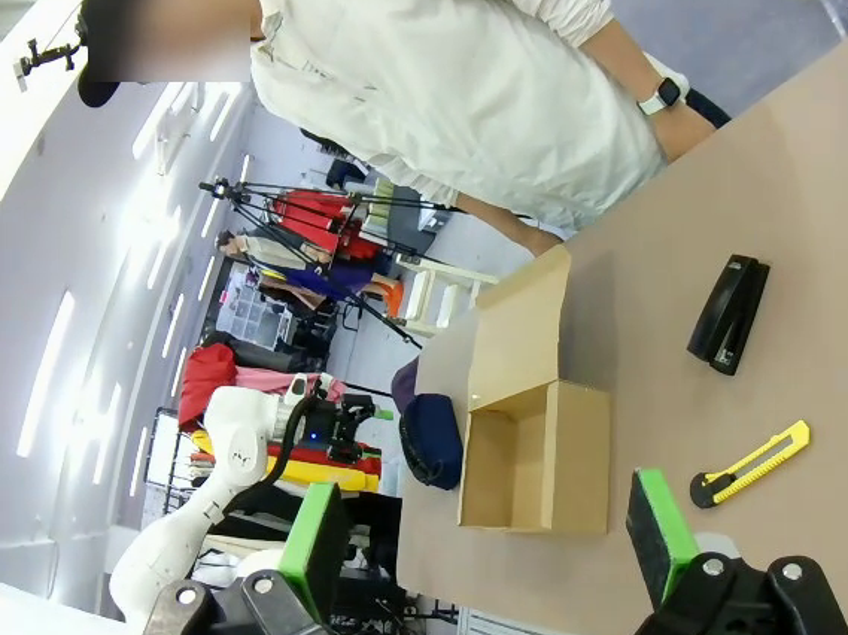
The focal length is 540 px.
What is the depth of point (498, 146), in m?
0.722
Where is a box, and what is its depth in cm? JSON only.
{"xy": [552, 433], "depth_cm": 63.1}
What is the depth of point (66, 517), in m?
3.358
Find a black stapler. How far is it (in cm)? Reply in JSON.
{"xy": [723, 327], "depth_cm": 49.1}
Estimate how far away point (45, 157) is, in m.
2.133
